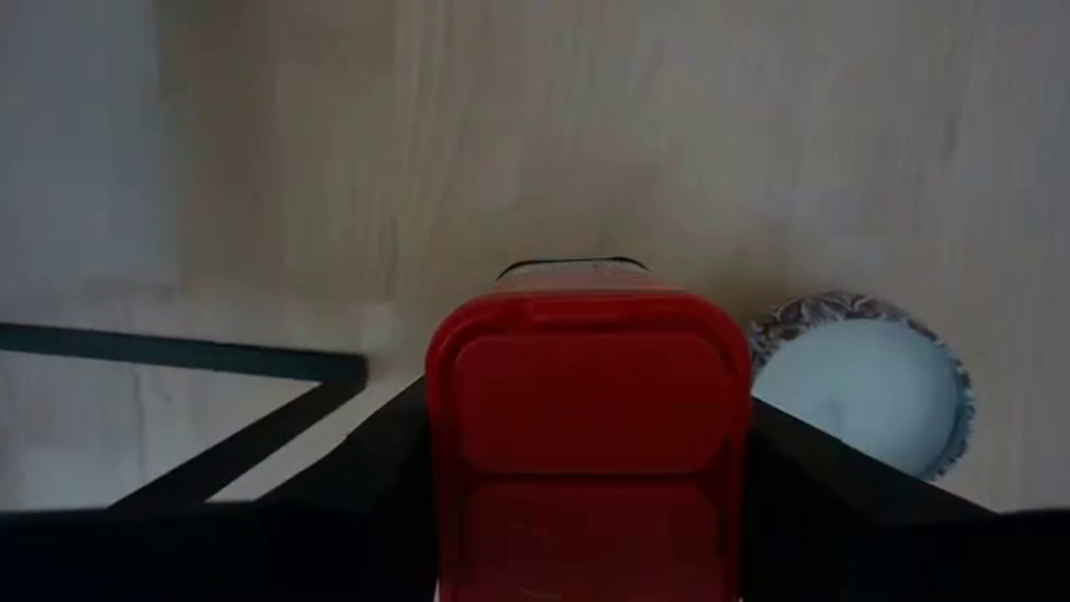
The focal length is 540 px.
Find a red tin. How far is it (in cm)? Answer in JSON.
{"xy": [584, 402], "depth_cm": 7.2}
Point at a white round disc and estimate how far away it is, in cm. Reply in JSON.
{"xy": [861, 383], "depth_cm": 14.3}
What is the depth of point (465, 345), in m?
0.073
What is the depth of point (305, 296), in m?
0.196
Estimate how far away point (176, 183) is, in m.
0.195
